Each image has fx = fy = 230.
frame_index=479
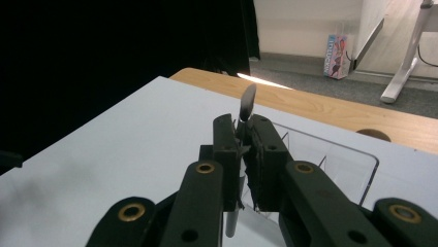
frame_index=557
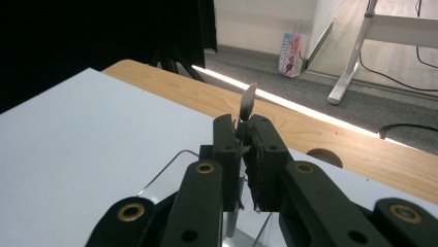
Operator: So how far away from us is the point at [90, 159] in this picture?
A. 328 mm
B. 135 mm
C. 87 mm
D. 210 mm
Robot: A
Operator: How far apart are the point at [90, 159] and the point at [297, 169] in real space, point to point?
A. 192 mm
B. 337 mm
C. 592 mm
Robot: B
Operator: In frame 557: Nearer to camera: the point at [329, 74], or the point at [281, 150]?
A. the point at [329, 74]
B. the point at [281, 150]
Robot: B
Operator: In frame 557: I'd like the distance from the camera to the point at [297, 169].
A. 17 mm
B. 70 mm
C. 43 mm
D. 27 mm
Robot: B
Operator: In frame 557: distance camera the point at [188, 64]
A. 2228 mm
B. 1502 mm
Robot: B
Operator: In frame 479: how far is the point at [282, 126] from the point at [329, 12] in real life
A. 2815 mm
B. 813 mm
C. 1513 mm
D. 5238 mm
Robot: C
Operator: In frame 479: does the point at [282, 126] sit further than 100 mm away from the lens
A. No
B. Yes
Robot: B
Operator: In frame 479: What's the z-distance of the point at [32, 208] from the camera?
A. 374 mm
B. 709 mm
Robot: A
